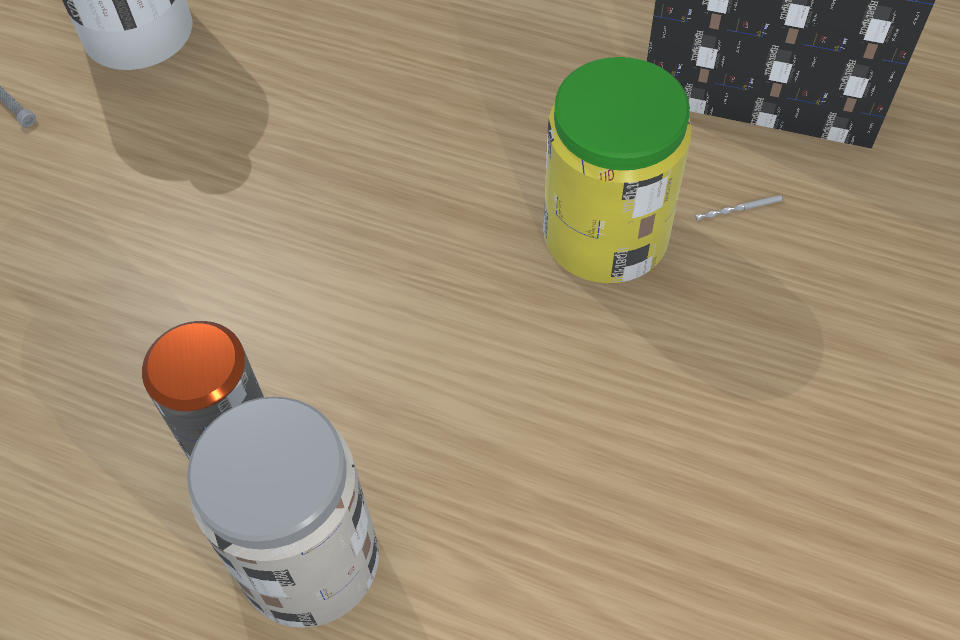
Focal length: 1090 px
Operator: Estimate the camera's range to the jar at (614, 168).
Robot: 63.5cm
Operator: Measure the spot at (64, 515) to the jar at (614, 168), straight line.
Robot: 39.0cm
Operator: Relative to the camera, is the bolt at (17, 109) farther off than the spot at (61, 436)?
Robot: Yes
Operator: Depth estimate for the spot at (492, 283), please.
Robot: 74.1cm
